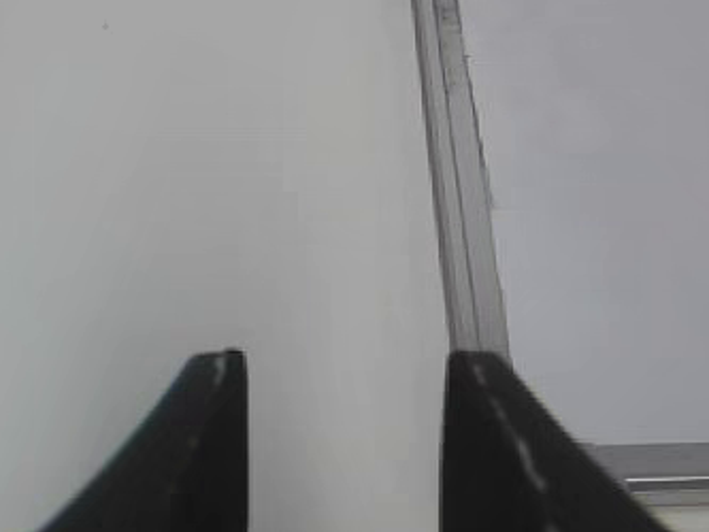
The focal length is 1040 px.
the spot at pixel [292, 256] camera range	39cm.
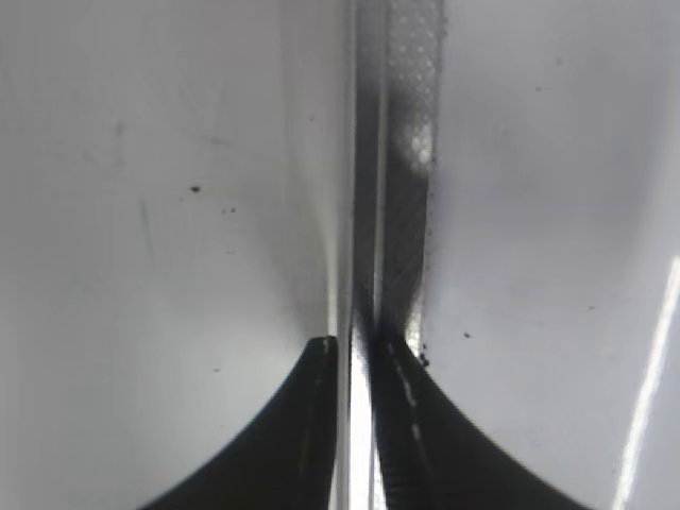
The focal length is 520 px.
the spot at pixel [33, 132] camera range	10cm.
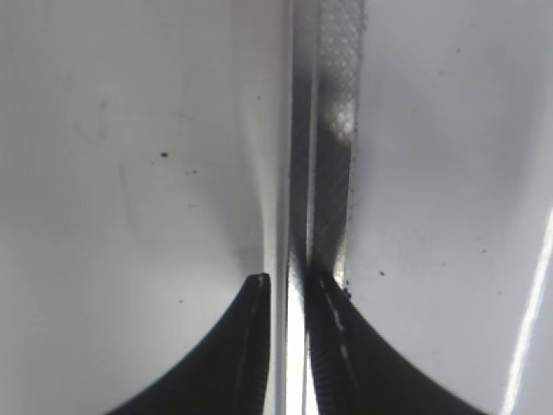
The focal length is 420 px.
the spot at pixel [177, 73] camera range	10cm.
